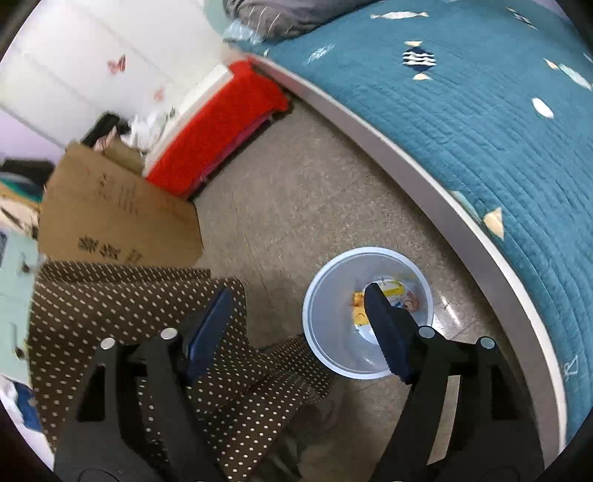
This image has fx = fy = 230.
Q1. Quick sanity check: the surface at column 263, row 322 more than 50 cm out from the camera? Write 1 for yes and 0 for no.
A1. 1

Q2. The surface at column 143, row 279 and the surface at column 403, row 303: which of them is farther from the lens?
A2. the surface at column 403, row 303

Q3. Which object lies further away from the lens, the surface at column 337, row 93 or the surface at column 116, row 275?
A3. the surface at column 337, row 93

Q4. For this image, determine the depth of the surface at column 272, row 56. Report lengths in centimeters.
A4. 58.4 cm

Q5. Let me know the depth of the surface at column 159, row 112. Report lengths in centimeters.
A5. 100.9 cm

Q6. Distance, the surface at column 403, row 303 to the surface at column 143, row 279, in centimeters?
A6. 57.3 cm

